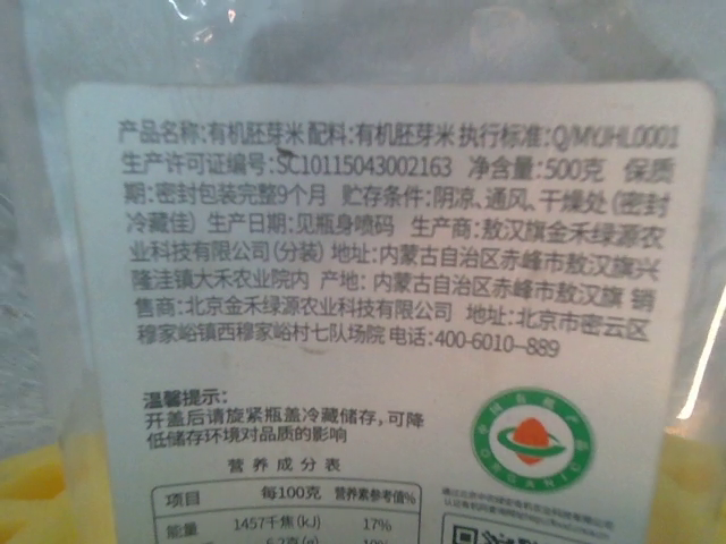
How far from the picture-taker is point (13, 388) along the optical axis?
20.5cm

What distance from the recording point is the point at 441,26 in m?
0.204

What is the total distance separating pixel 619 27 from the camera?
198 mm

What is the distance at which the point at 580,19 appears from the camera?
19.9 cm

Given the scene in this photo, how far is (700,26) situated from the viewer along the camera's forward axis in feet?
0.643

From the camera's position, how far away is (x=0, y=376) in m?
0.205

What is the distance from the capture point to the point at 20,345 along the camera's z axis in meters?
0.205

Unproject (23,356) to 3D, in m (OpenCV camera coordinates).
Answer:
(-0.161, 0.039, 0.205)

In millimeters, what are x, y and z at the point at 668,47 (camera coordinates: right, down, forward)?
(134, -101, 197)

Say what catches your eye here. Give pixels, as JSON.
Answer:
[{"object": "white-labelled bottle", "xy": [386, 283]}]

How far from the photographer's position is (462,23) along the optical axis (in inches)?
7.98
